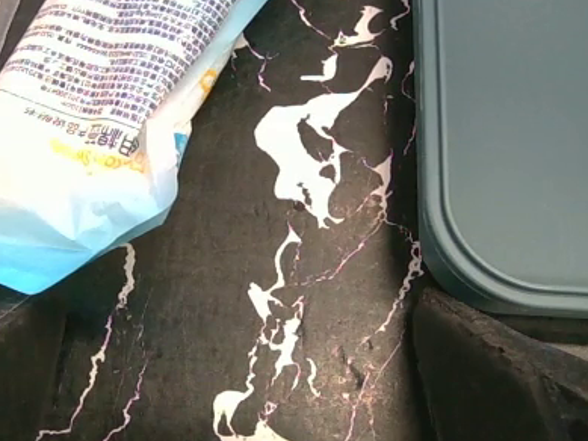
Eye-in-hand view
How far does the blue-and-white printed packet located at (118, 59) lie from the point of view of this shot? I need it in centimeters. 14.5 centimeters
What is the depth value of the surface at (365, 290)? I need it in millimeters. 158 millimeters
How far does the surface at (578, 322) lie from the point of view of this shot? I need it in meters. 0.157 meters
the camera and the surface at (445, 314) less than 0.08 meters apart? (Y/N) N
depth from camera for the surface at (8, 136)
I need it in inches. 5.5 inches
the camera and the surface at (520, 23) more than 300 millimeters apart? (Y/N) N
